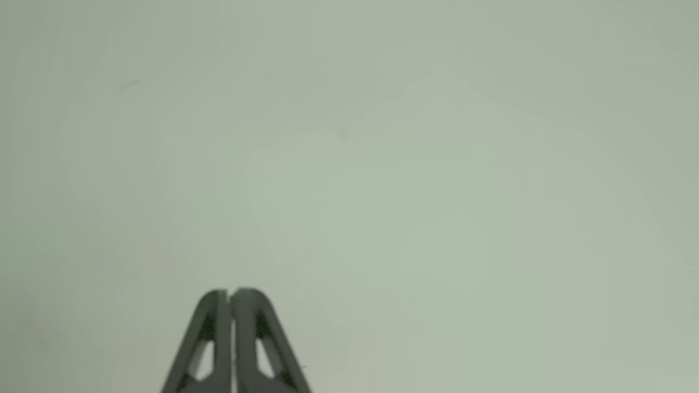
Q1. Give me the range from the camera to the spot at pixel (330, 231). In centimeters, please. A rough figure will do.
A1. About 70 cm.

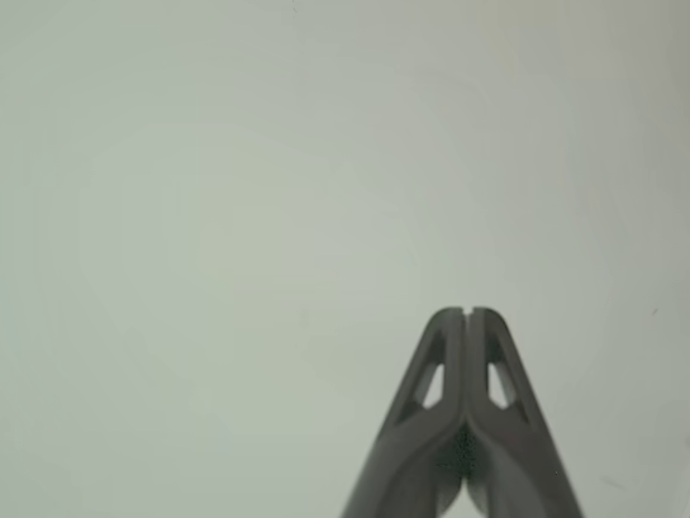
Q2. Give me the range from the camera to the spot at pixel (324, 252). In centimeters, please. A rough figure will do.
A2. About 69 cm.

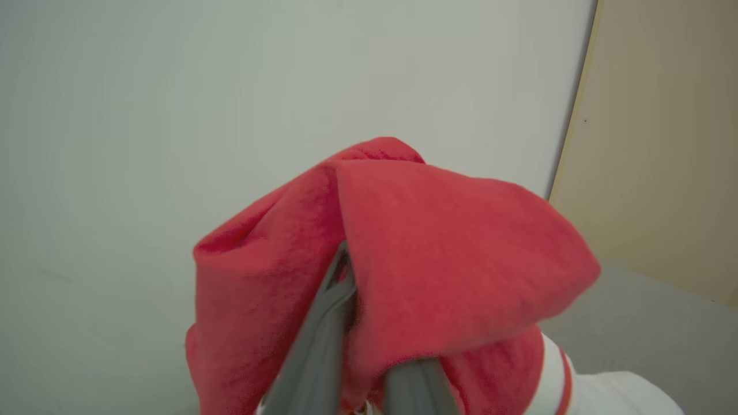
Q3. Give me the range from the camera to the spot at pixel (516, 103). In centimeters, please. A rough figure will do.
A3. About 67 cm.

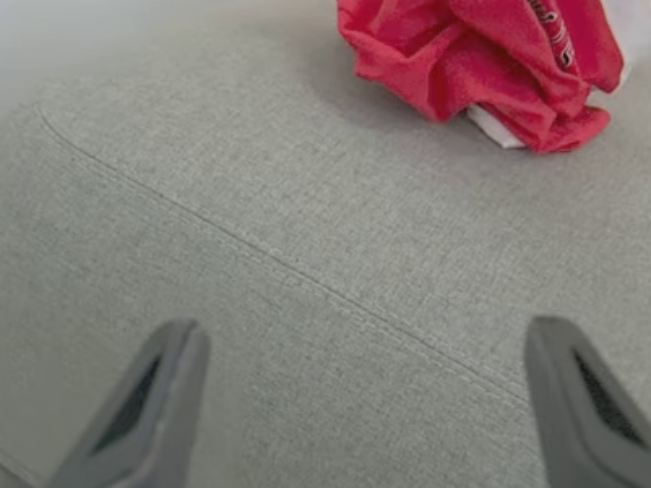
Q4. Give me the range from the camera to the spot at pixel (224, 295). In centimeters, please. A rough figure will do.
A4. About 36 cm.

